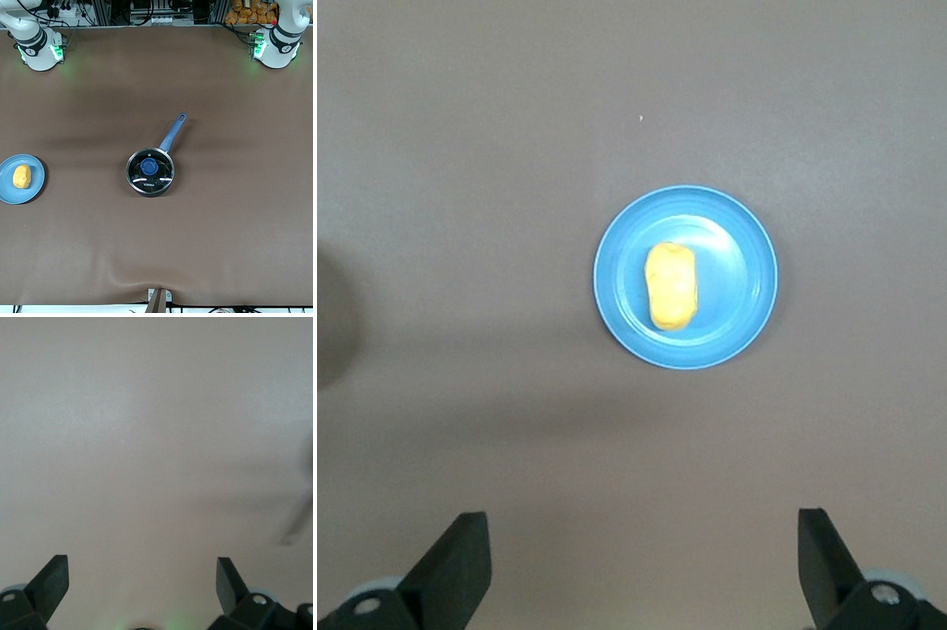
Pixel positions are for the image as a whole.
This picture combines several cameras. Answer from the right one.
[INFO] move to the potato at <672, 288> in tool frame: 0 in to the right / 2 in up / 15 in forward.
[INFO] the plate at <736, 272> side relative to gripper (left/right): Right.
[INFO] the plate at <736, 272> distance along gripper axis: 17 in.
